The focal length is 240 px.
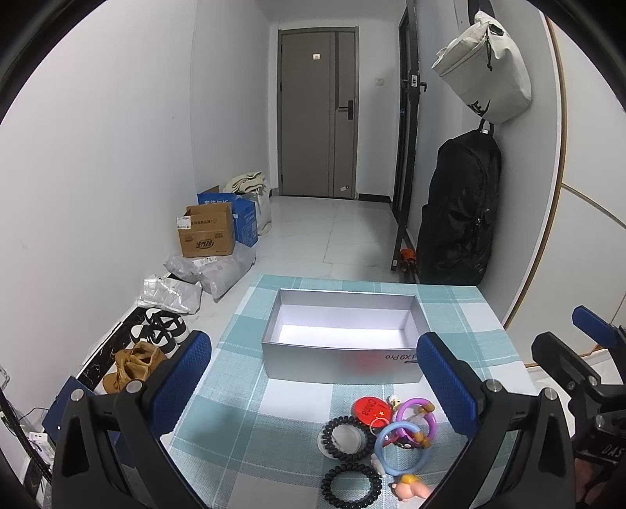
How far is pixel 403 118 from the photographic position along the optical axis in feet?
5.859

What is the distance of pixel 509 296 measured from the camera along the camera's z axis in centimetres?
41.8

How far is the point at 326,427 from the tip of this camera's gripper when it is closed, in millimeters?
131

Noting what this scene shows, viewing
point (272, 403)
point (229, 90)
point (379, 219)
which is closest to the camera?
point (272, 403)

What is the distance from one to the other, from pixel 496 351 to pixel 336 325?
0.816 feet

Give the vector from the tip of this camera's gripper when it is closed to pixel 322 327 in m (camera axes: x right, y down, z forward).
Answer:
(0.014, 0.048, 0.195)

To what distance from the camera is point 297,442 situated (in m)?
0.185

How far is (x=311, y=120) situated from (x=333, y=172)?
60.8cm

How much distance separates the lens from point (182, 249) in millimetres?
1065

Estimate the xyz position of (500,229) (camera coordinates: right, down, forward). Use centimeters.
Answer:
(47.5, -9.5, 47.0)

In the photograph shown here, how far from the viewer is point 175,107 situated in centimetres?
84.6

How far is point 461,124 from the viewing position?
645 mm

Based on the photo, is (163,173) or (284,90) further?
(284,90)

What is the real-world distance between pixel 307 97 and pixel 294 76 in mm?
288

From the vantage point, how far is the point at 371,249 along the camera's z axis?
1472mm

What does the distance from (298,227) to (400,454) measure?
1.673 m

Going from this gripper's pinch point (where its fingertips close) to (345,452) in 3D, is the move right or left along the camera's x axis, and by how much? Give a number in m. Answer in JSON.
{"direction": "right", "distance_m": 0.031}

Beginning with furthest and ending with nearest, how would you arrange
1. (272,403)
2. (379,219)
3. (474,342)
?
(379,219) → (474,342) → (272,403)

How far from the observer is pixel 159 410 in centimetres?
5.6

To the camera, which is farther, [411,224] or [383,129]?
[383,129]

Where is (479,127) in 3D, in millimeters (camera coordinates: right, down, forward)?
(458, -383, 459)

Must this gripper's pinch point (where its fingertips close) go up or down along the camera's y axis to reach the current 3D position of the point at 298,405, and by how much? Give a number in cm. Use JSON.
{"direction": "down", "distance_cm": 11.0}

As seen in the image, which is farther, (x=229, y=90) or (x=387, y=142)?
(x=387, y=142)

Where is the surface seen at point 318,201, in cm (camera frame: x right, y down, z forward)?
(6.3, -66.8, 238.2)

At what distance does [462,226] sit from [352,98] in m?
2.129

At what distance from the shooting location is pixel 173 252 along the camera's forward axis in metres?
1.074

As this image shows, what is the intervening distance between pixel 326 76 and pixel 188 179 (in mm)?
1791
